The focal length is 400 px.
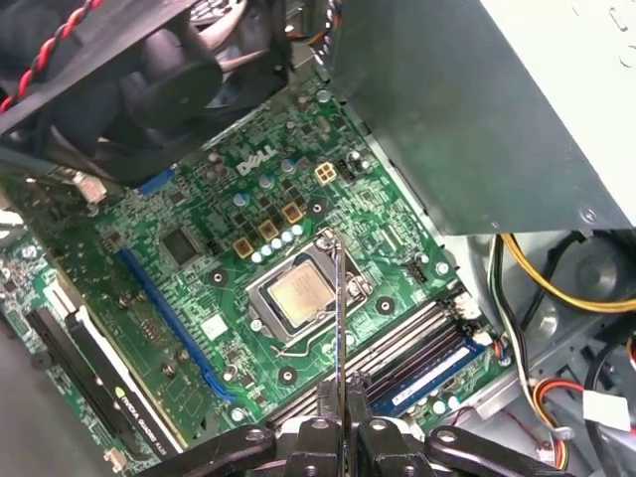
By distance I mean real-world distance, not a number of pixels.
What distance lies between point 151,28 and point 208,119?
9.1cm

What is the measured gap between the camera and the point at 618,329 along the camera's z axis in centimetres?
24.7

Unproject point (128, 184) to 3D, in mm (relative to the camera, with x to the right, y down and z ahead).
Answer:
(-86, -27, 179)

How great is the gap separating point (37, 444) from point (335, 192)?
218 mm

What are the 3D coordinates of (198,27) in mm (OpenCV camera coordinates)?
(-48, -87, 157)

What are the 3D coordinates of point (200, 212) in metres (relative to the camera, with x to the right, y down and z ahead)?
(-0.072, -0.020, 0.245)

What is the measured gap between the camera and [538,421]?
26.5 centimetres

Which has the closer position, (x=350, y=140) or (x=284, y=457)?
(x=284, y=457)

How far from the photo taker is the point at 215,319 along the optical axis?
9.60 inches

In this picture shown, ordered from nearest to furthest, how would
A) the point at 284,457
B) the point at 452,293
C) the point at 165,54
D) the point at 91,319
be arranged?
1. the point at 284,457
2. the point at 165,54
3. the point at 91,319
4. the point at 452,293

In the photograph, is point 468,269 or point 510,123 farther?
point 468,269

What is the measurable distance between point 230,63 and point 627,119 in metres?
0.144

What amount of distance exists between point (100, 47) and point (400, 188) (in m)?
0.192

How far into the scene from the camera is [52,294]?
0.735 feet

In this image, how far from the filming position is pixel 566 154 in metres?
0.116

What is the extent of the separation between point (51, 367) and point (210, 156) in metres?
0.161

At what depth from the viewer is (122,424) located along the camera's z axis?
0.235 m

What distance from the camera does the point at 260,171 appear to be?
0.808 feet

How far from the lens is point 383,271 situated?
0.819 feet

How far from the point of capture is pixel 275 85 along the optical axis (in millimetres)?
187

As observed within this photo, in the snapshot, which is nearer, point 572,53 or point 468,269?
point 572,53

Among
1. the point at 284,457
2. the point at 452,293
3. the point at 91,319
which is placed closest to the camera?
the point at 284,457

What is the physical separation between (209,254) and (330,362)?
101mm
